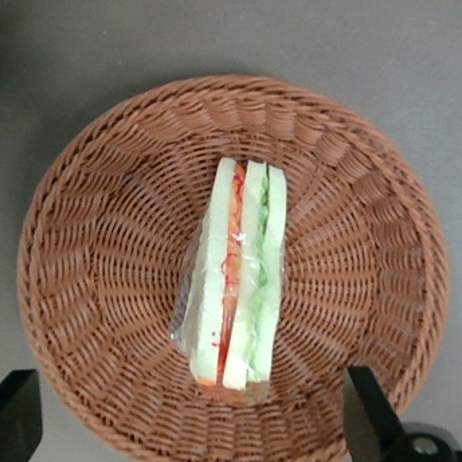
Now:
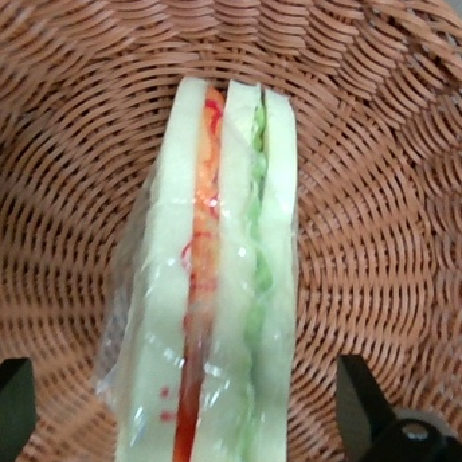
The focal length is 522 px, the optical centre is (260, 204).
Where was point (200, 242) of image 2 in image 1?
[231, 259]
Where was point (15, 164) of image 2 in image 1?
[121, 204]
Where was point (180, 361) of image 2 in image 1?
[221, 320]
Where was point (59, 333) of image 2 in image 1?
[146, 305]
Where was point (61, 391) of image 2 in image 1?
[147, 339]
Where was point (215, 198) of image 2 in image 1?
[238, 234]
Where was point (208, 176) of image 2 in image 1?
[235, 222]
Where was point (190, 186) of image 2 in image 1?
[225, 228]
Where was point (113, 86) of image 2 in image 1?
[179, 159]
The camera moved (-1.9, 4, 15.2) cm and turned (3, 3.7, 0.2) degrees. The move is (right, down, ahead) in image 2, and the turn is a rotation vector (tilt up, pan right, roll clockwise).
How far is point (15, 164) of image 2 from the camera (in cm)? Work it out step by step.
Same point in image 1: (121, 204)
Lens distortion: small
With the camera's turn undone = (121, 204) rotated by (-3, -3.7, -0.2) degrees = (84, 232)
Parallax in x = 84 - 15 = 69 px
Pixels from centre = 84 - 260 = -176 px
Depth = (focal length · move right - pixels from centre · move ahead) / parallax = (522 · (-1.9) - (-176) · 15.2) / 69 = (-991.8 - (-2675.2)) / 69 = 1683.4 / 69 = 24.4 cm
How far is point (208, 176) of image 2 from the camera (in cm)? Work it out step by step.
Same point in image 1: (235, 222)
Lens distortion: small
With the camera's turn undone = (235, 222) rotated by (-3, -3.7, -0.2) degrees = (201, 250)
Parallax in y = 250 - 176 = 74 px
Pixels from centre = 250 - 204 = 46 px
Depth = (focal length · move down - pixels from centre · move ahead) / parallax = (522 · 4 - 46 · 15.2) / 74 = (2088 - 699.2) / 74 = 1388.8 / 74 = 18.8 cm
